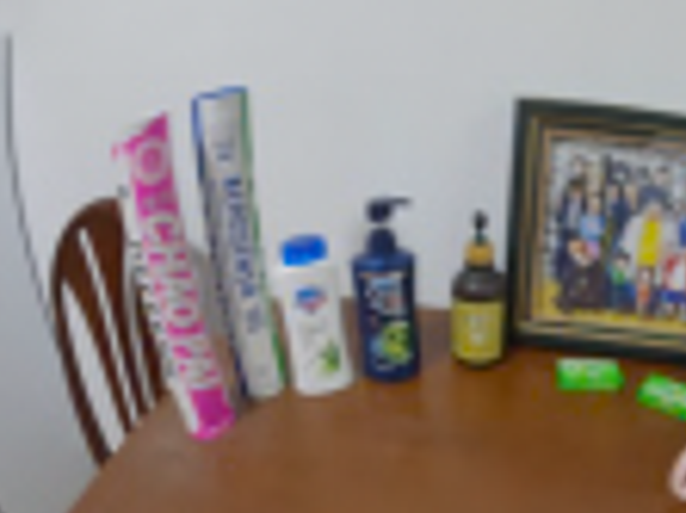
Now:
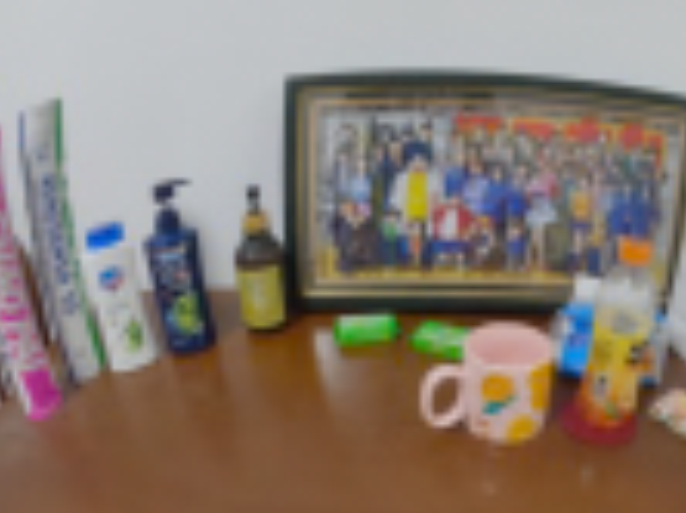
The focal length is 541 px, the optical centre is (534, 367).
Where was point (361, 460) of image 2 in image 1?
out of view
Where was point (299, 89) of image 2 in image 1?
[531, 114]
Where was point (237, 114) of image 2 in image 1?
[448, 126]
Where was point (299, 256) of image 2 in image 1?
[518, 289]
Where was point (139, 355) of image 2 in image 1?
[332, 379]
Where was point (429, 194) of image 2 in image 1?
[662, 242]
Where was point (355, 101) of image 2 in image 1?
[589, 134]
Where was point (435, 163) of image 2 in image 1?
[671, 211]
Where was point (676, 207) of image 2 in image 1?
out of view
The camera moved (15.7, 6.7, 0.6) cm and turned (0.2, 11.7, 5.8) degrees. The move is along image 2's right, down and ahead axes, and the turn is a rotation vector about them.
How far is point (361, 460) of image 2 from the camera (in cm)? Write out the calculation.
Same point in image 1: out of view, so can't triangulate
Depth by eye ~ 53.2 cm
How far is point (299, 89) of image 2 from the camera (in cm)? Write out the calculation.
Same point in image 1: (531, 114)
Lens distortion: too large to triangulate
Depth by eye ~ 61.9 cm
